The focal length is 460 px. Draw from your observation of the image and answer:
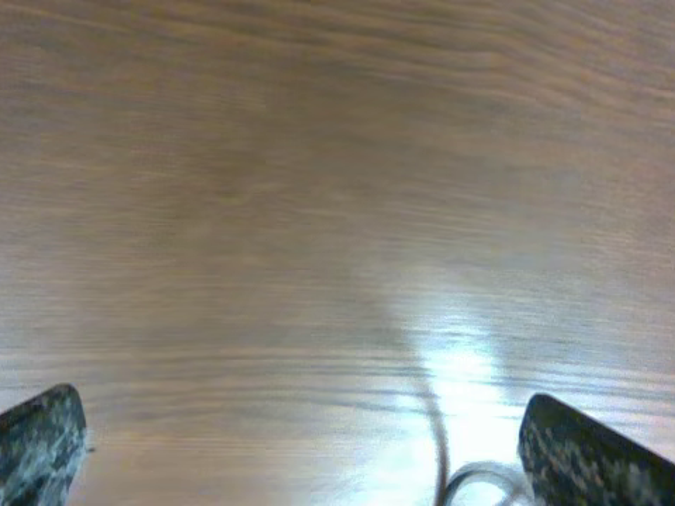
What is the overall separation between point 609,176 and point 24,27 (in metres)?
0.265

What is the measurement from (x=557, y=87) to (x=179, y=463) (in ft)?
0.834

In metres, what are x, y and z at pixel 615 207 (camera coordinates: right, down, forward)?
(0.141, -0.023, 0.239)

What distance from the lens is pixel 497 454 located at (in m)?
0.265

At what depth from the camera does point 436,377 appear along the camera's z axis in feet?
0.792

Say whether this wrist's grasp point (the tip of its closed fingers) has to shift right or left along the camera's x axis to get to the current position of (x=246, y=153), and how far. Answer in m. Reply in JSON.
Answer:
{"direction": "left", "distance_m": 0.032}

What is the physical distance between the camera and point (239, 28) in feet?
0.583

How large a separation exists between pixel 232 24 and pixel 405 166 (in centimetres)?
9.3

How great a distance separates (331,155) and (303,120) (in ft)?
0.063

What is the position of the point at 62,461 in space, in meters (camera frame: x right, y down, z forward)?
(-0.052, 0.039, 0.082)

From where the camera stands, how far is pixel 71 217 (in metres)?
0.181

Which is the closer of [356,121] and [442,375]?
[356,121]

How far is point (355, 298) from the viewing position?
0.719 ft

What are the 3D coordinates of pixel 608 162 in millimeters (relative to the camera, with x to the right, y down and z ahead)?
(133, -45, 231)

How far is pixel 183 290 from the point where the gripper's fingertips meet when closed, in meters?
0.122

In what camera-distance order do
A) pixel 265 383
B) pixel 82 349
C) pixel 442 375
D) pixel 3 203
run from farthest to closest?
pixel 442 375, pixel 265 383, pixel 82 349, pixel 3 203

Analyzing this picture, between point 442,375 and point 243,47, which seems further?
point 442,375

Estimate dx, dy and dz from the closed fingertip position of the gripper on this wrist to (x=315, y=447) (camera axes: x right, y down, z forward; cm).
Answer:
(-0.5, 6.7, 14.1)

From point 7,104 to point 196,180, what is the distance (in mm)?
75

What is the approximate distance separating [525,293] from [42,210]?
228 millimetres

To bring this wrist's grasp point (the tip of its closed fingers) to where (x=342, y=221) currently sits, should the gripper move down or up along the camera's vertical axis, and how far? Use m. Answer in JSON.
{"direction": "up", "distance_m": 0.048}

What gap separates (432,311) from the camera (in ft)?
0.756

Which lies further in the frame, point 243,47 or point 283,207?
point 283,207

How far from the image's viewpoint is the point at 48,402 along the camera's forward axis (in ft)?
0.258

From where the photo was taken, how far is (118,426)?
0.684ft

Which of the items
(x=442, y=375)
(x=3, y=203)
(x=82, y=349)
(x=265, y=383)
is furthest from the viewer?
(x=442, y=375)

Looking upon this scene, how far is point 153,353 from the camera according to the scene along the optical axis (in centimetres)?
20.3
